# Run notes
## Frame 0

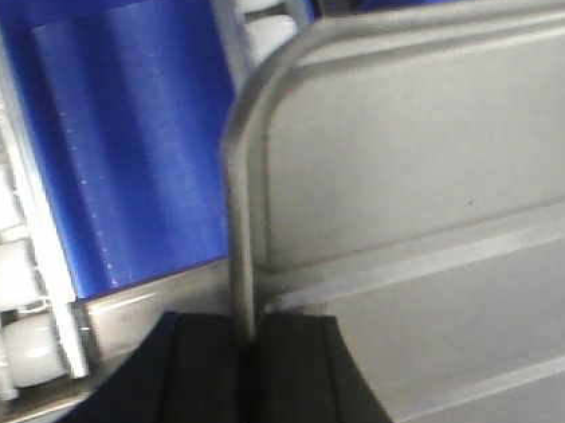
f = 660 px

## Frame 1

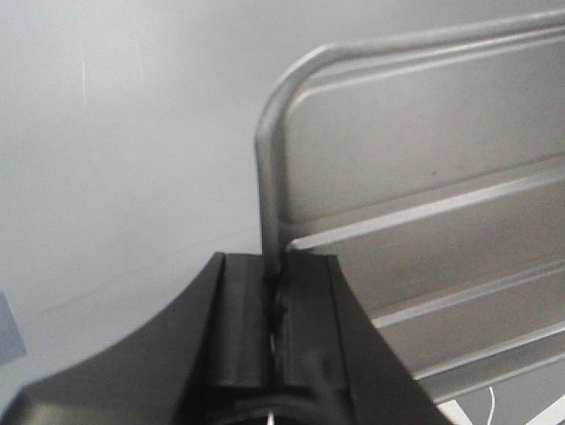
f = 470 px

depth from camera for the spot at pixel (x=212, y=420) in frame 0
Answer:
approximately 0.090 metres
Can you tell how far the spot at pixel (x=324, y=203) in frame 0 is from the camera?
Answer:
approximately 0.136 metres
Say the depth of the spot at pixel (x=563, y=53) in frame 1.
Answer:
approximately 0.146 metres
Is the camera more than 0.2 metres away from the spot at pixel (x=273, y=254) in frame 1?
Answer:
no
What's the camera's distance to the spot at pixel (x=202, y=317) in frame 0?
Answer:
approximately 0.118 metres
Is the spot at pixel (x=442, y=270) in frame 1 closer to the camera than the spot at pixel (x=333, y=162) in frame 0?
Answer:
no
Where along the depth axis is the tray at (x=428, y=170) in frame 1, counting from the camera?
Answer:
approximately 0.145 metres
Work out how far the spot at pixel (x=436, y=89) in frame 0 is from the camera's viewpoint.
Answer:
approximately 0.134 metres
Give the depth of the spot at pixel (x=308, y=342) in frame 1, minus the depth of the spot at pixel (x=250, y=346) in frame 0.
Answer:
-0.031 metres
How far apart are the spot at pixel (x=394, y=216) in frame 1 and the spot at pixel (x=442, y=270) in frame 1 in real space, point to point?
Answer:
approximately 0.035 metres
